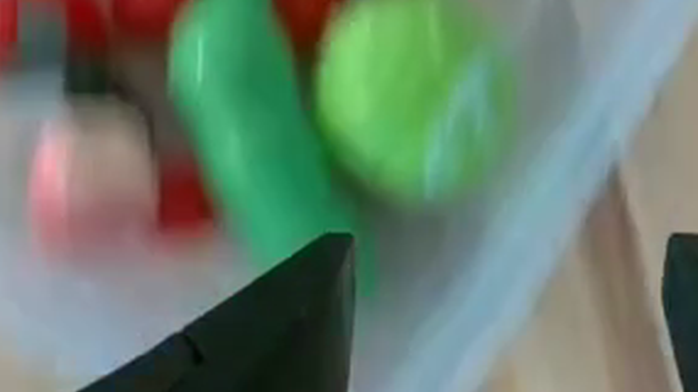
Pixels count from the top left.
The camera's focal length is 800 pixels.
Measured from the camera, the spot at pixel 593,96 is 8.8 in away.
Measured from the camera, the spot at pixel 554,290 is 8.9 in away.
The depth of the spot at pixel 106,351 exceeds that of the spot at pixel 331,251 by 5.3 in.
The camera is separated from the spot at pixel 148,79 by 8.8 in.
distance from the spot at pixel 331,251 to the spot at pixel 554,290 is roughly 5.6 in
